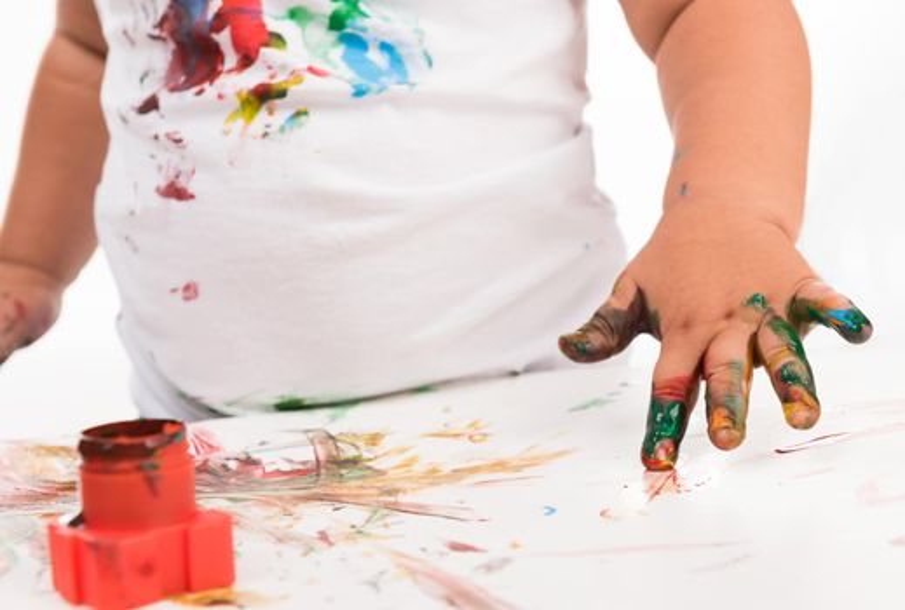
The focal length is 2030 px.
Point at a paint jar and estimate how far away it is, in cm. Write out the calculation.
Pixel: (136, 474)
Edge pixels: (81, 481), (194, 469)
Size in the image = sqrt((194 - 81)^2 + (481 - 469)^2) = 114 px
Real size ≈ 3.0 cm
Depth = focal length * real size / size in the image = 2030 * 3.0 / 114 = 53.4 cm
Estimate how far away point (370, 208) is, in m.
0.79
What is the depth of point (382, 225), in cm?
79.1
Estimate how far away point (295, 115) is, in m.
0.79
